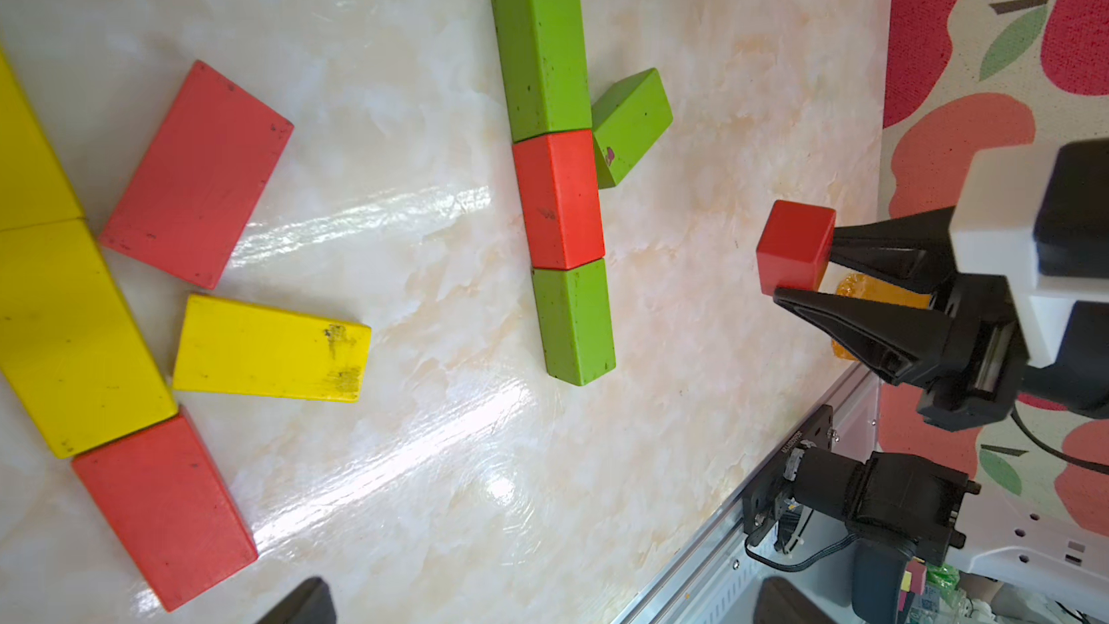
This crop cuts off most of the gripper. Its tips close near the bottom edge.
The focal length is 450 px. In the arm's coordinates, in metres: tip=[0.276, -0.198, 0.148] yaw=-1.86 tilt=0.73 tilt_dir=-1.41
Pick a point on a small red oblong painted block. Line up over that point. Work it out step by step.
Small red oblong painted block: pixel (553, 159)
Going straight down, the gripper lands at: (357, 422)
Offset right in the picture ≈ 0.087 m
Offset up in the picture ≈ 0.109 m
Picture right, in the arm's axes = (cos(yaw), sin(yaw)) = (cos(-1.86), sin(-1.86)) = (-0.285, -0.958)
Picture up, in the arm's axes = (-sin(yaw), cos(yaw)) = (0.958, -0.285)
Move = offset right × picture right + offset up × picture up = 0.087 × (-0.285, -0.958) + 0.109 × (0.958, -0.285) = (0.080, -0.114) m
Target = tip + move = (0.276, -0.198) + (0.080, -0.114) = (0.356, -0.312) m
Length of the move = √(0.080² + (-0.114)²) = 0.139 m
Lined up already (within 0.02 m)? 0.139 ≥ 0.02, so no
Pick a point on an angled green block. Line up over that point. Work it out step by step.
Angled green block: pixel (629, 112)
Going straight down, the gripper lands at: (357, 422)
Offset right in the picture ≈ 0.138 m
Offset up in the picture ≈ 0.138 m
Picture right, in the arm's axes = (cos(yaw), sin(yaw)) = (cos(-1.86), sin(-1.86)) = (-0.285, -0.958)
Picture up, in the arm's axes = (-sin(yaw), cos(yaw)) = (0.958, -0.285)
Move = offset right × picture right + offset up × picture up = 0.138 × (-0.285, -0.958) + 0.138 × (0.958, -0.285) = (0.093, -0.172) m
Target = tip + move = (0.276, -0.198) + (0.093, -0.172) = (0.369, -0.370) m
Length of the move = √(0.093² + (-0.172)²) = 0.196 m
Lined up already (within 0.02 m)? 0.196 ≥ 0.02, so no
